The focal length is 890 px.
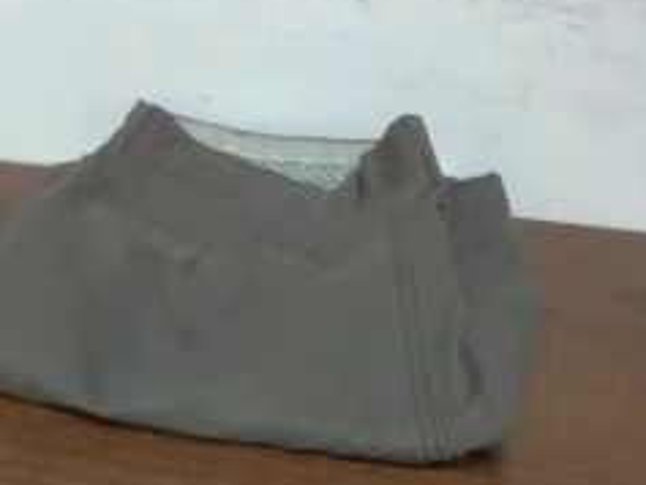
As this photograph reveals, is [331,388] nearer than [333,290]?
Yes

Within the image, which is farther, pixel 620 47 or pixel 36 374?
pixel 620 47

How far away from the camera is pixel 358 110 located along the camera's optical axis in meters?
0.587

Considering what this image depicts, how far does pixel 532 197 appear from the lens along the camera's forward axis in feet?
1.972

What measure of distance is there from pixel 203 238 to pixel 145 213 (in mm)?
37

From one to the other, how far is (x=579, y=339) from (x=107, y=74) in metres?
0.342

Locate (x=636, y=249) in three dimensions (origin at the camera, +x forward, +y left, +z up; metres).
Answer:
(0.583, -0.206, -0.005)

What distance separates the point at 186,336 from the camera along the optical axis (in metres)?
0.414

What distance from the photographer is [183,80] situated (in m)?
0.590

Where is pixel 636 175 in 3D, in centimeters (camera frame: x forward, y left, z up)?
(58.8, -20.6, 4.3)

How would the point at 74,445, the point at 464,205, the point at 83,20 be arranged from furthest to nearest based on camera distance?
the point at 83,20, the point at 464,205, the point at 74,445

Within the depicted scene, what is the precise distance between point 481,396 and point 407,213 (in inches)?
5.47

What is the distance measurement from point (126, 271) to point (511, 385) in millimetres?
194

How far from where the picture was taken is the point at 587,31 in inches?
21.71

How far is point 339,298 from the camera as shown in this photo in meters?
0.435

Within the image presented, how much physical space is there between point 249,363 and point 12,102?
31.4cm

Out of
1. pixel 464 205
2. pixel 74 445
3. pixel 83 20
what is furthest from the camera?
pixel 83 20

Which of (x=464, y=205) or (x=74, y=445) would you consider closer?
(x=74, y=445)

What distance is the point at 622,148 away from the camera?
581 mm

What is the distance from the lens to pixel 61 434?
0.372 metres

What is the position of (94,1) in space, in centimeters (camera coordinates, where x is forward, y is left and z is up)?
(57.4, 14.3, 14.9)

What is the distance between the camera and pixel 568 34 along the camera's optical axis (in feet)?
1.816

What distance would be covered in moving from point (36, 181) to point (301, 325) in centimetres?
27.2
